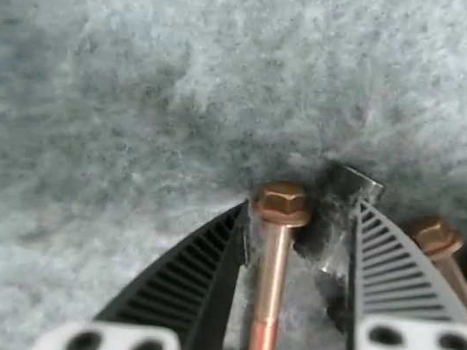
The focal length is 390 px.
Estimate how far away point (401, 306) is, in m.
0.081
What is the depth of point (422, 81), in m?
0.125
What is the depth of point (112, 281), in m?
0.134
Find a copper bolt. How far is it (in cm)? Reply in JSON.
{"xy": [281, 206], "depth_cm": 12.1}
